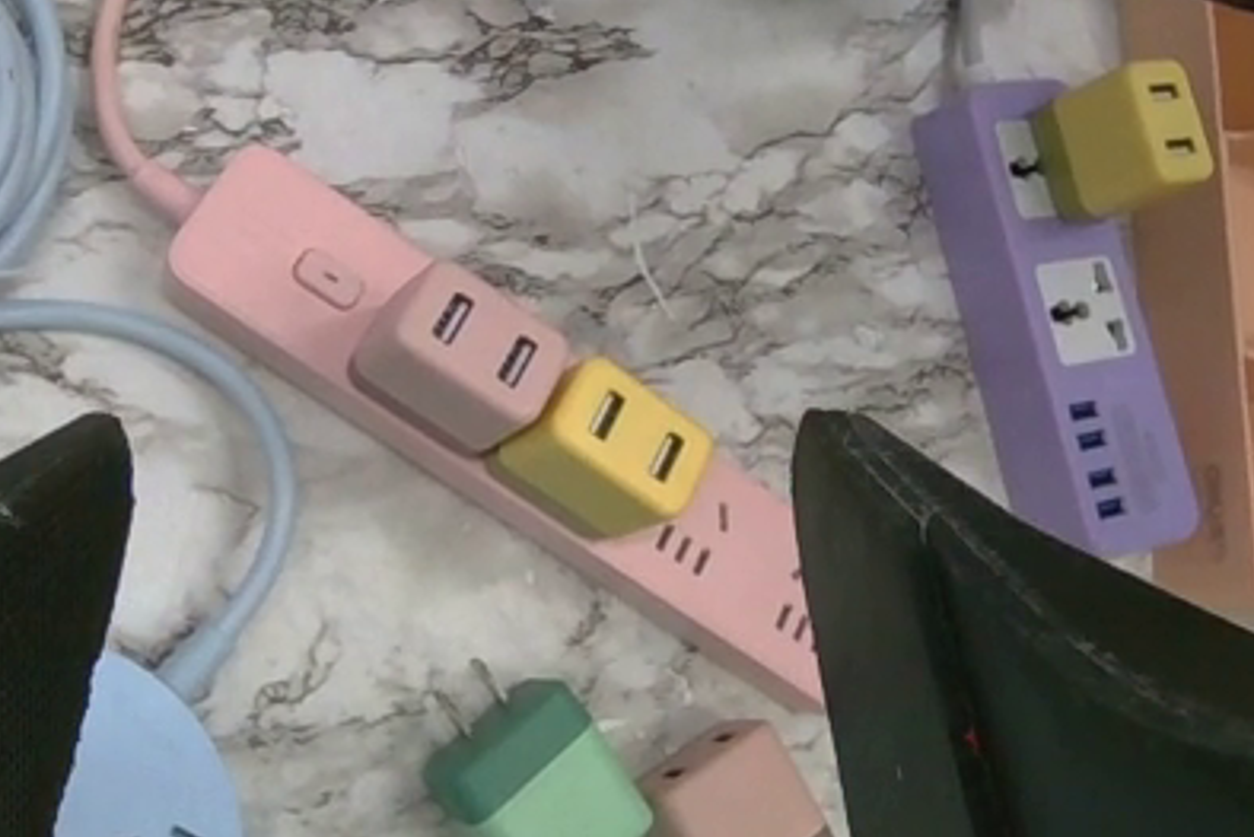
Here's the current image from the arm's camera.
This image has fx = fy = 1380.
Which side of the pink strip, left or right as the camera sees it, would you poke so that it slides farther from the yellow adapter?

right

Which way should the pink strip be pushed to move it toward the nearest side edge of the photo, right or left?

left

Zoomed in at the top of this image and scrolling down, which of the yellow adapter or the pink strip comes into view first?

the pink strip

If this photo were flipped upside down, would the pink strip appear above the yellow adapter?

no

